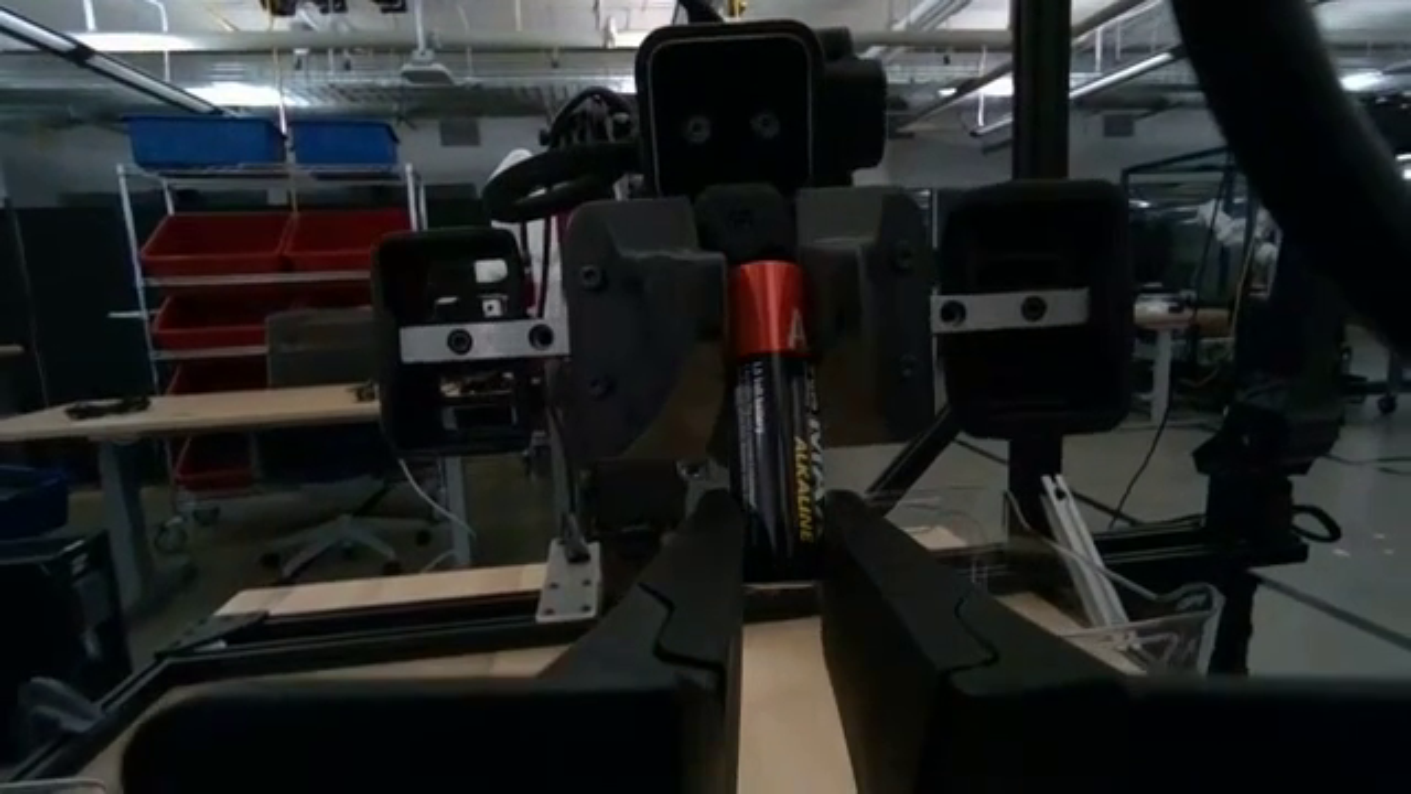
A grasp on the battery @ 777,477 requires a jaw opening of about 13 millimeters.
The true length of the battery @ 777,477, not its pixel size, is 50 millimeters.
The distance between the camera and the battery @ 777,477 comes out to 107 millimeters.
